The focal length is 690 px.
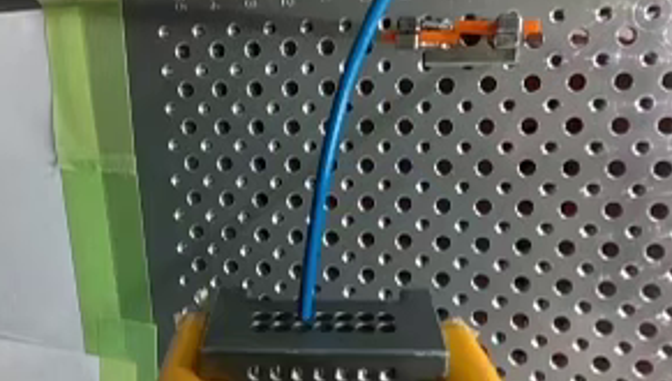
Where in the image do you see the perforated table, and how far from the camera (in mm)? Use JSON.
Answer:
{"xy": [629, 229], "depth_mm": 341}

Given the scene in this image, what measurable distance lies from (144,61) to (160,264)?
0.117 metres

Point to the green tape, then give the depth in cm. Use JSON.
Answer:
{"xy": [93, 174], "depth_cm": 40.7}

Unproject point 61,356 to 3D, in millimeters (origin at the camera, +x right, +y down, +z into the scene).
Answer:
(-178, 108, 440)

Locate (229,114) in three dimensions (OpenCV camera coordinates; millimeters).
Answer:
(-58, -41, 378)

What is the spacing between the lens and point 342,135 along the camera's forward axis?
1.193 ft

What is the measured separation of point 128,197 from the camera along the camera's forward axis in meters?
0.404

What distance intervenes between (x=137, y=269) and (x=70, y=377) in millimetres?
96

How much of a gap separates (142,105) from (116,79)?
20mm

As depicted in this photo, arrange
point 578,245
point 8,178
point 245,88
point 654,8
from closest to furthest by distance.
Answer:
point 654,8 → point 578,245 → point 245,88 → point 8,178

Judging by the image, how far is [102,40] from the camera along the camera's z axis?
38.9 cm

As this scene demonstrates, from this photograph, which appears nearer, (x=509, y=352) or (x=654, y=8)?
(x=654, y=8)

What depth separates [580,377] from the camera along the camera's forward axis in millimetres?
363

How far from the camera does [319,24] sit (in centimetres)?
35.7

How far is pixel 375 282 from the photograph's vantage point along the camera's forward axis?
0.377m

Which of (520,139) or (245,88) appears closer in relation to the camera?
(520,139)

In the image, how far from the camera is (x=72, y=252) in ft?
1.380

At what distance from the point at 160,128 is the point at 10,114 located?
3.88 inches

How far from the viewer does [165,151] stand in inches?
15.44
